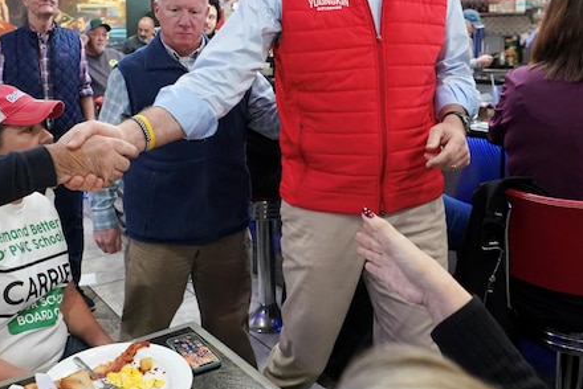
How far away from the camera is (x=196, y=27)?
2.26 metres

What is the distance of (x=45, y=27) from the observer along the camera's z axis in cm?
346

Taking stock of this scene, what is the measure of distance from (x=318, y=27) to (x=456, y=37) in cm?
51

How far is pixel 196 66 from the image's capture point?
5.54 feet

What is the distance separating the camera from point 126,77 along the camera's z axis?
7.33 ft

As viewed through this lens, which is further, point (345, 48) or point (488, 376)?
point (345, 48)

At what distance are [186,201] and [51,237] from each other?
2.00 ft

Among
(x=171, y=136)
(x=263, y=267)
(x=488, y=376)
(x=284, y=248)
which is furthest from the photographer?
(x=263, y=267)

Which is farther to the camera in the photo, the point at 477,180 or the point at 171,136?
the point at 477,180

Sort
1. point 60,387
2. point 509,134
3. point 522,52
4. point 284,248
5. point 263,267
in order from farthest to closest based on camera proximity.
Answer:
point 522,52
point 263,267
point 509,134
point 284,248
point 60,387

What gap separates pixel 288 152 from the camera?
72.0 inches

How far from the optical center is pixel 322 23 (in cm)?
165

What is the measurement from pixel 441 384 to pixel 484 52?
998cm

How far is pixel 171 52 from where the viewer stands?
7.40ft

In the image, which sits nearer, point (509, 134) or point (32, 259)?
point (32, 259)

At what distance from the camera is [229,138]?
224 centimetres

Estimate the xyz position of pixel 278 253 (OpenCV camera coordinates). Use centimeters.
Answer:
(-9, 33, 351)

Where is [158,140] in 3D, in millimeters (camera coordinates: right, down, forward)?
(-357, -144, 1525)

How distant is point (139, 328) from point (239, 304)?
1.35ft

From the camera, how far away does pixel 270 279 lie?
3331 mm

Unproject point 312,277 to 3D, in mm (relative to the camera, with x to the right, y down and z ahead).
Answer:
(52, 236, 1782)

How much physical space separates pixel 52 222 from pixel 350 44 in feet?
3.37

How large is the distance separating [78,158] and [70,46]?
2566 millimetres
